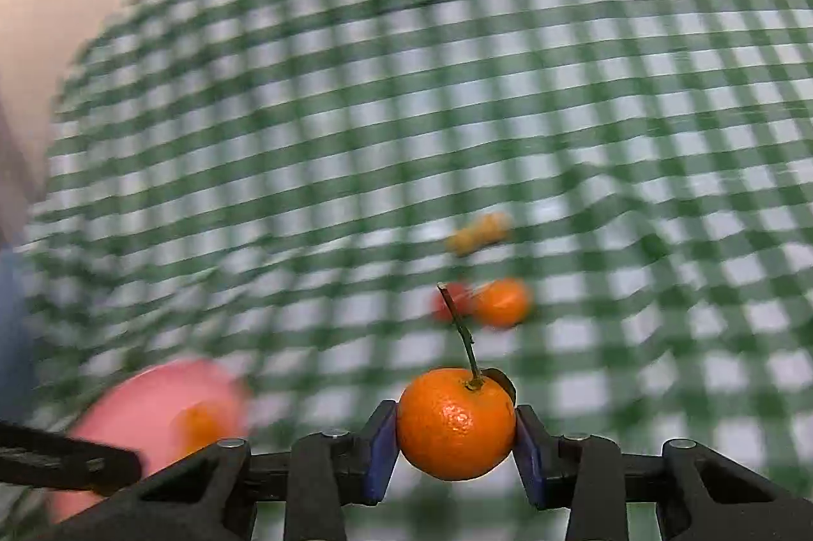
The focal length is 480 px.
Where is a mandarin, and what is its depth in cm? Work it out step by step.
Location: (456, 424)
Edges: (421, 374), (515, 406)
Size in the image = sqrt((515 - 421)**2 + (406 - 374)**2) = 99 px
True size ~ 2.8 cm
Distance = focal length * true size / size in the image = 480 * 2.8 / 99 = 13.6 cm
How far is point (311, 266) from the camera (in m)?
0.51
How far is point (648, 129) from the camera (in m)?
0.48
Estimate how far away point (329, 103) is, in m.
0.55
